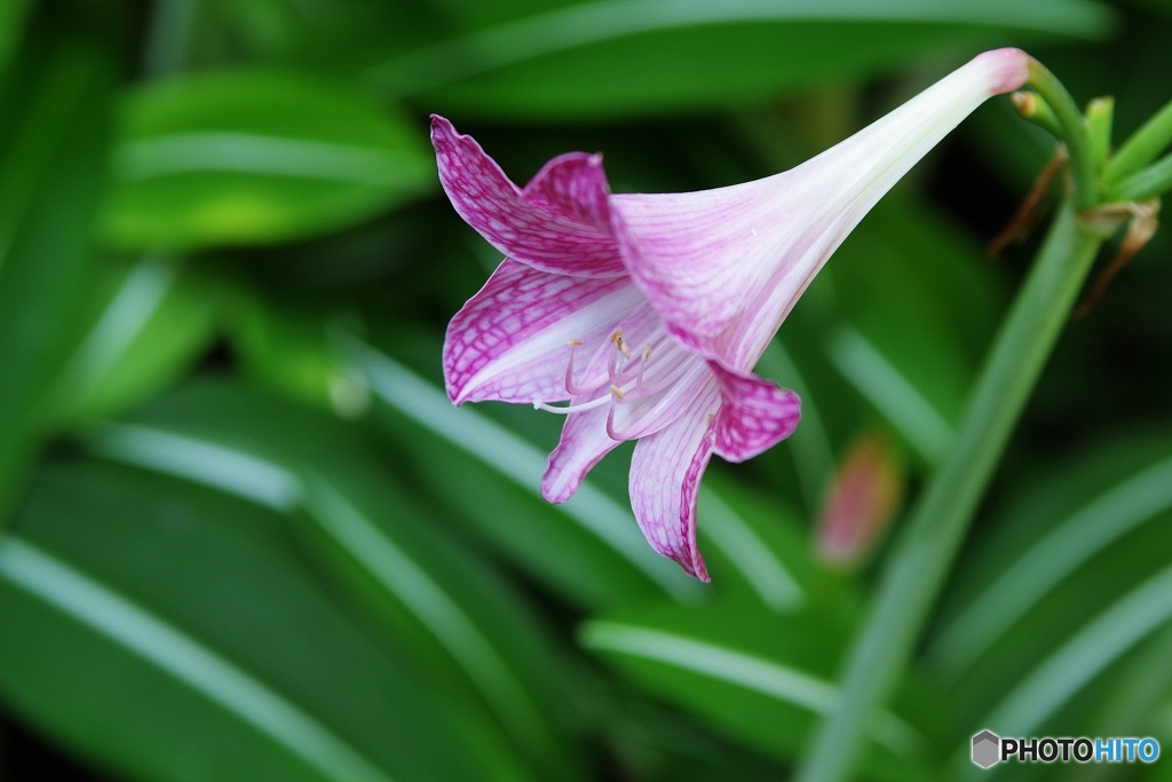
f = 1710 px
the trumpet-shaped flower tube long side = 4.1 in
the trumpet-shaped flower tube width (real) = 2.9 in
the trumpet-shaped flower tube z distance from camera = 10.1 in
